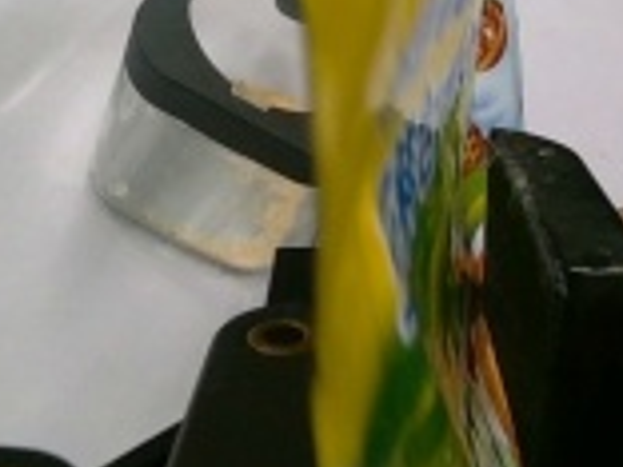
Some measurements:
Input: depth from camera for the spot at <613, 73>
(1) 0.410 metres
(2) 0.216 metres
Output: (1)
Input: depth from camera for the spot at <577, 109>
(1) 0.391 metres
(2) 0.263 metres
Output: (1)
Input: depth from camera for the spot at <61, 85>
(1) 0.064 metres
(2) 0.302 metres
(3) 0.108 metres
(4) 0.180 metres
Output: (2)
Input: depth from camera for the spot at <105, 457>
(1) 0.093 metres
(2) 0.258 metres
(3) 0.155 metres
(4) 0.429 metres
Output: (2)
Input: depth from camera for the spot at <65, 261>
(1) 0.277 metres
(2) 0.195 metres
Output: (1)
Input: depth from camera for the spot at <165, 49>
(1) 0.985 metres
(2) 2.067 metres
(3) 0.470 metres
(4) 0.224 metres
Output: (4)
